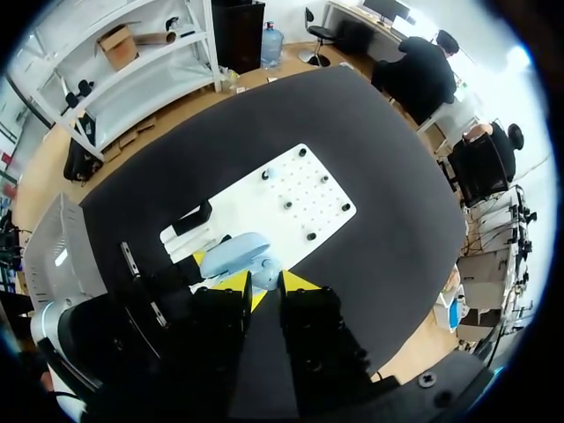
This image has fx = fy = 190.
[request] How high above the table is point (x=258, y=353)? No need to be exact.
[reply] ~0 centimeters
